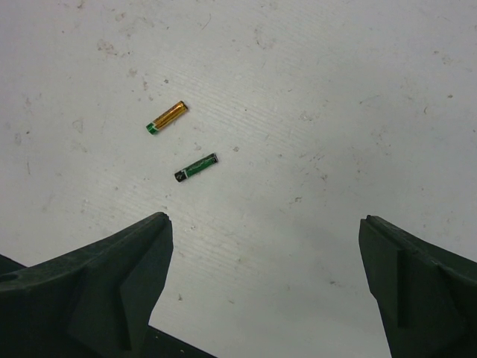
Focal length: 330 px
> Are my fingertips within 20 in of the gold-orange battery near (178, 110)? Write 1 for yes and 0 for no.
1
